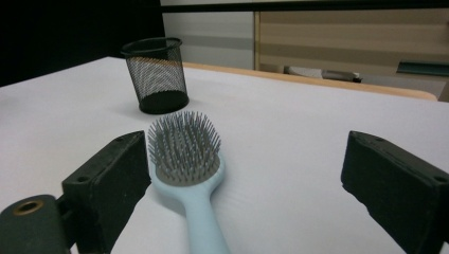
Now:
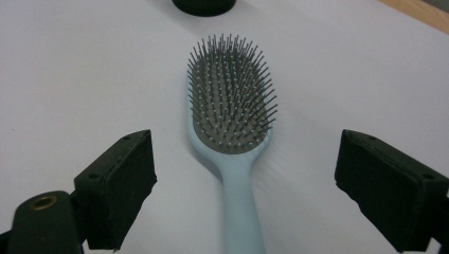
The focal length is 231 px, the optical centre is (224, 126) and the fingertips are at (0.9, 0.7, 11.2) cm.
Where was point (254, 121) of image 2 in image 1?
[207, 159]
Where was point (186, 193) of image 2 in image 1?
[153, 233]
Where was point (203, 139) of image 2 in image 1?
[165, 179]
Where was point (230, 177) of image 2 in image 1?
[192, 204]
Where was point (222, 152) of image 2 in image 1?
[182, 186]
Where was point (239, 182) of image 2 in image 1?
[199, 204]
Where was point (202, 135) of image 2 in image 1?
[164, 177]
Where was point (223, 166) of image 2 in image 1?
[184, 197]
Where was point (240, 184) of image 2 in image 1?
[200, 206]
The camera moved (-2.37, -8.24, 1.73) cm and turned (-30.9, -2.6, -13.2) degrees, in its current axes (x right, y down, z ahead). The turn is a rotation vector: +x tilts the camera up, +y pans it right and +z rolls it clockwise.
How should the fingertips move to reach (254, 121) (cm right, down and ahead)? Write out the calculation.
In image 1: (207, 159)
Lens distortion: small
With the camera's turn undone = (207, 159) rotated by (30.9, 2.6, 13.2) degrees = (225, 26)
Parallax in y = 26 - 121 = -95 px
Pixels from centre = 26 - 126 = -100 px
Depth = (focal length · move down - pixels from centre · move ahead) / parallax = (231 · (-8.24) - (-100) · 1.73) / (-95) = (-1903.44 - (-173)) / (-95) = -1730.44 / (-95) = 18.2 cm
Right of the camera = (x - centre x) · depth / focal length = (254 - 224) · 18.2 / 231 = 2.4 cm
Down from the camera = (y - centre y) · depth / focal length = (121 - 126) · 18.2 / 231 = -0.4 cm
From the fingertips = (right, down, depth) - fingertips = (2.4, -0.4, 18.2) - (0.9, 0.7, 11.2) = (1.5, -1.1, 7.0) cm
If I closed now, would that point be between the fingertips? no
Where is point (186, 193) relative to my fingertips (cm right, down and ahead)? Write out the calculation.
In image 1: (153, 233)
Lens distortion: small
With the camera's turn undone = (153, 233) rotated by (30.9, 2.6, 13.2) degrees = (162, 86)
Parallax in y = 86 - 193 = -107 px
Pixels from centre = 86 - 126 = -40 px
Depth = (focal length · move down - pixels from centre · move ahead) / parallax = (231 · (-8.24) - (-40) · 1.73) / (-107) = (-1903.44 - (-69.2)) / (-107) = -1834.24 / (-107) = 17.1 cm
Right of the camera = (x - centre x) · depth / focal length = (186 - 224) · 17.1 / 231 = -2.8 cm
Down from the camera = (y - centre y) · depth / focal length = (193 - 126) · 17.1 / 231 = 5.0 cm
From the fingertips = (right, down, depth) - fingertips = (-2.8, 5.0, 17.1) - (0.9, 0.7, 11.2) = (-3.7, 4.3, 5.9) cm
If I closed now, would that point be between the fingertips? no
